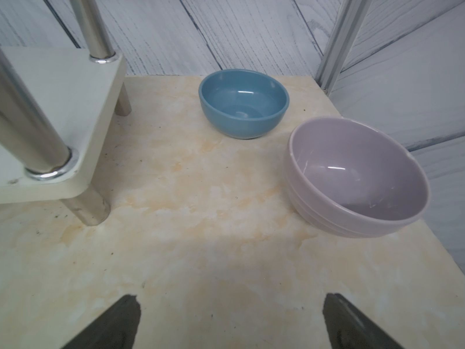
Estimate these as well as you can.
**Quick sanity check: is the lilac bowl at <334, 220> closer than 4 cm to the end effector tips? (Y/N)**
N

**Determine if the end effector, advanced 40 cm along its pointing direction, would still be short of the blue bowl at <239, 126>. (Y/N)**
N

**In the gripper frame, what's the up/down move from the current aim to the blue bowl at <239, 126>?**
up by 4.4 cm

**side-to-side offset of the blue bowl at <239, 126> from fingertips**
right by 0.6 cm

